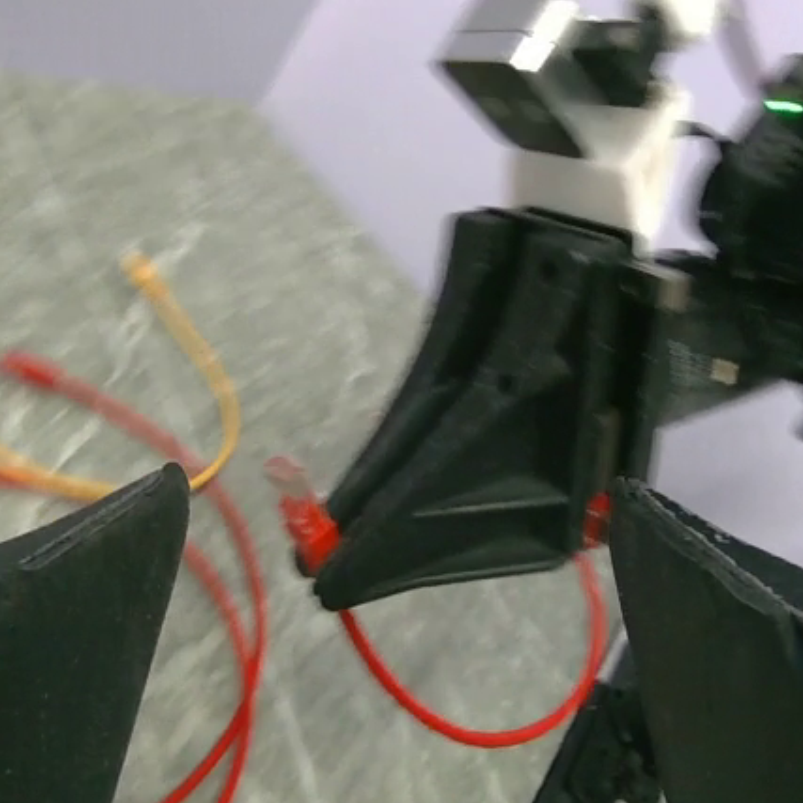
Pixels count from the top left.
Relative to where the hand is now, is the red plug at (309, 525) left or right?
Left.
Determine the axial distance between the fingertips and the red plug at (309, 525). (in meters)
0.023 m.
